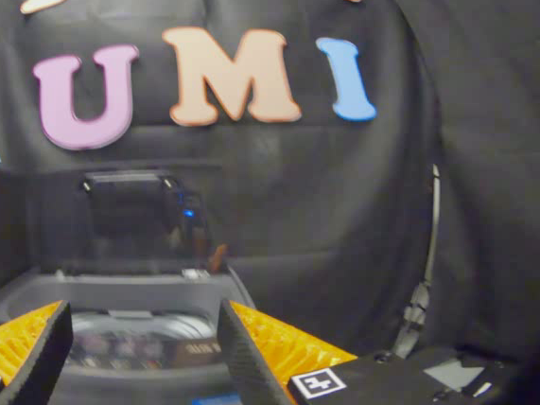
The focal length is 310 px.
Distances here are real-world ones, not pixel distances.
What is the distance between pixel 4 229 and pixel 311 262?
0.691 meters

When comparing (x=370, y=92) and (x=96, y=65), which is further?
(x=370, y=92)

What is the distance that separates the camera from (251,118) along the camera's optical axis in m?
0.740

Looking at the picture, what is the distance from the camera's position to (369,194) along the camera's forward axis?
33.08 inches

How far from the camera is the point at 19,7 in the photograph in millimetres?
549

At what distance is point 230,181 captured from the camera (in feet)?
2.384

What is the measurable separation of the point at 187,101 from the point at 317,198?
1.382 ft

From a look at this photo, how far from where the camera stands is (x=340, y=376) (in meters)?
0.081

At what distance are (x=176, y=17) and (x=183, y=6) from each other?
61 mm

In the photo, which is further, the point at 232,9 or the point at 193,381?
the point at 232,9

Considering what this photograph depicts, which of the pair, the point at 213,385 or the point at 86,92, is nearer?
the point at 213,385

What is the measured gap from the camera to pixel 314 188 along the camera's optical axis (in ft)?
2.596

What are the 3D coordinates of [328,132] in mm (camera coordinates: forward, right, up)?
(805, 166, 203)

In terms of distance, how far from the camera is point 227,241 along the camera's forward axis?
2.389 ft

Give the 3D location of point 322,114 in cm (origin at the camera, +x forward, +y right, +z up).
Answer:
(80.3, 15.6, 26.2)

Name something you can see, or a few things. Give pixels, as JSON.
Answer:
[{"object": "grey top-loading washing machine", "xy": [131, 389]}, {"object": "white upright bar", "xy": [430, 256]}]

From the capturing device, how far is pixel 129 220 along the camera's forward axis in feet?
2.143

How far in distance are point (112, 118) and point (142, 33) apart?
0.300 m
